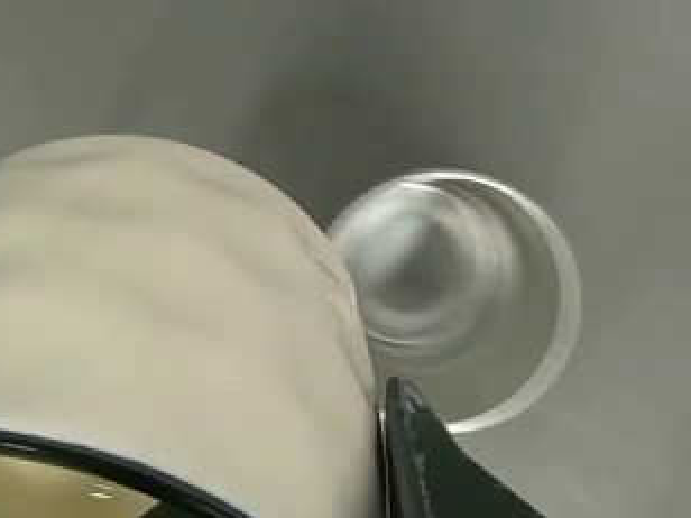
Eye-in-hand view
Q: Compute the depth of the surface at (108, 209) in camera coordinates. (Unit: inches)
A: 4.7 in
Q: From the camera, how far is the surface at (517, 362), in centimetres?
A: 34.5 cm
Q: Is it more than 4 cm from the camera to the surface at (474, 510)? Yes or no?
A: yes
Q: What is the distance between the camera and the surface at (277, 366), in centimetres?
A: 10.6 cm
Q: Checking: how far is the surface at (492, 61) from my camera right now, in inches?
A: 13.0 in
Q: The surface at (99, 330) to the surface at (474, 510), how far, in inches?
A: 1.7 in
